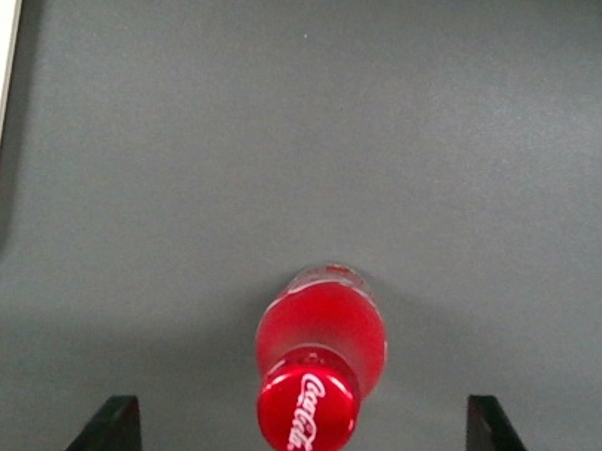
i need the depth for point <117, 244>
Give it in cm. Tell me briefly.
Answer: About 33.9 centimeters from the camera.
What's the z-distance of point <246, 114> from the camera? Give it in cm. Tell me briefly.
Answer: 33.5 centimeters or so.
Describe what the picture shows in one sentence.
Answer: A bottle with a red cap and a red label stands on a plain grey surface, with two dark gripper fingers at the bottom edge of the view.
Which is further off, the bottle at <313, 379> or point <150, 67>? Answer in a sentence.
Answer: I think point <150, 67>.
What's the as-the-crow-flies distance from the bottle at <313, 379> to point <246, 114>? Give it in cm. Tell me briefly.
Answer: approx 21.3 centimeters
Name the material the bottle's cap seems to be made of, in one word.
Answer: Plastic
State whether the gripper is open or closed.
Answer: The gripper is open.
